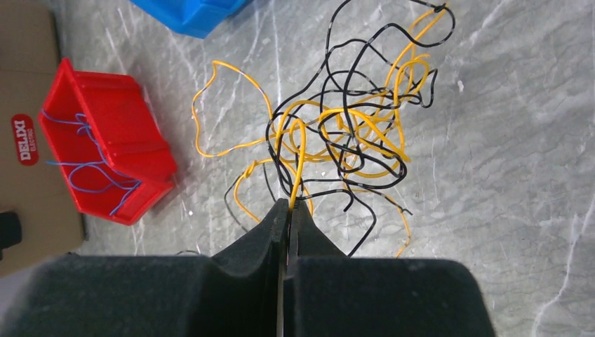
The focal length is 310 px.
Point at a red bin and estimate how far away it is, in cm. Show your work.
Location: (97, 95)
Endpoints: (65, 59), (142, 215)
Apparent span = √((142 - 65)² + (215 - 59)²) = 174 px
Physical span ≈ 19.8 cm
Distance from the camera = focal length · physical span / apparent span = 310 · 19.8 / 174 = 35.3 cm
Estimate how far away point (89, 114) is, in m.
0.33
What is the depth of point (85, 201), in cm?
38.3
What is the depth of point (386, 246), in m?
0.26
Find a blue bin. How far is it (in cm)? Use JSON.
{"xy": [191, 17], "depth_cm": 25.9}
